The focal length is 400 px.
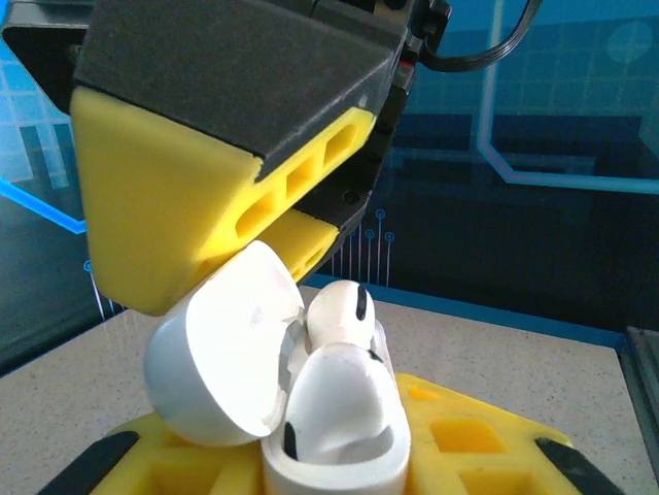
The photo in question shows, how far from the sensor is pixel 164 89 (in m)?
0.065

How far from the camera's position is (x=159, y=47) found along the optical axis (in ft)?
0.223

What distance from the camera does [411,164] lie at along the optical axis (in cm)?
64.0

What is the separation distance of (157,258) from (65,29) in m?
0.099

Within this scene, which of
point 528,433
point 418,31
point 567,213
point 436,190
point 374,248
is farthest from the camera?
point 374,248

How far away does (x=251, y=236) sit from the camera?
0.267 feet

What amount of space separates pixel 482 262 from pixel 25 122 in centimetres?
67.6

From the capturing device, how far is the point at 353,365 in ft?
0.181

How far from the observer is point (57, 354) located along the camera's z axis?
1.788 feet

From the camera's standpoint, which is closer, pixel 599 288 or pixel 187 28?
pixel 187 28

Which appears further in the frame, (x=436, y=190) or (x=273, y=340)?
(x=436, y=190)

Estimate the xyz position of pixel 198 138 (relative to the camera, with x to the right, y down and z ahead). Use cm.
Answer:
(-2.1, -1.7, 6.3)

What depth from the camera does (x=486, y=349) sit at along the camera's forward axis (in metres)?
0.536

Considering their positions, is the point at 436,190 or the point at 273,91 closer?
the point at 273,91

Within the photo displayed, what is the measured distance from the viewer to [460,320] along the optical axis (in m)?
0.607

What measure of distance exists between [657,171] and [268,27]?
0.608 metres

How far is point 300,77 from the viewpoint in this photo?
68 mm

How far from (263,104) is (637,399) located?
556 mm

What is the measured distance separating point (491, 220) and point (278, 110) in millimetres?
603

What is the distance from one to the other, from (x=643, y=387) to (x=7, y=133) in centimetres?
82.8

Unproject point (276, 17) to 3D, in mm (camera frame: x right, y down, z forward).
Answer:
(-10, -42, 72)

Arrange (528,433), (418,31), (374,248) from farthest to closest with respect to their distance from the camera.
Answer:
(374,248)
(418,31)
(528,433)

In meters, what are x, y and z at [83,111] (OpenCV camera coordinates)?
(-0.040, -0.022, 0.064)
